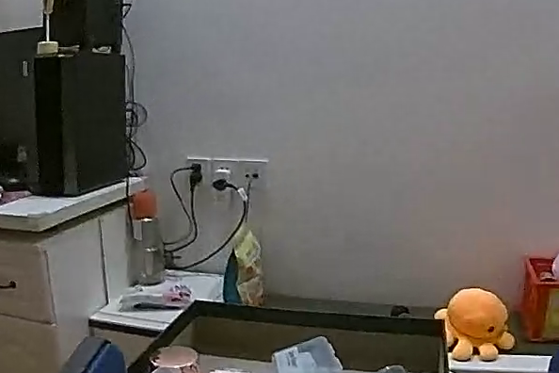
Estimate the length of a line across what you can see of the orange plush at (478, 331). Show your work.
Actual span ≈ 17.8 cm
Edges: (462, 289), (489, 360)
Apparent span = √((489 − 462)² + (360 − 289)²) = 76 px
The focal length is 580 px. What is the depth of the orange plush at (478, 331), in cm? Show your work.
Depth = focal length × actual span ÷ apparent span = 580 × 17.8 ÷ 76 = 135.8 cm
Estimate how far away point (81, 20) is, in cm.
135.7
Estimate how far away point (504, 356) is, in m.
1.28
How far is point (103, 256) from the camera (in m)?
1.44
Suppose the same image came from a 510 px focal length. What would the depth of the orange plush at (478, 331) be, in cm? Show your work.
Depth = focal length × actual span ÷ apparent span = 510 × 17.8 ÷ 76 = 119.4 cm
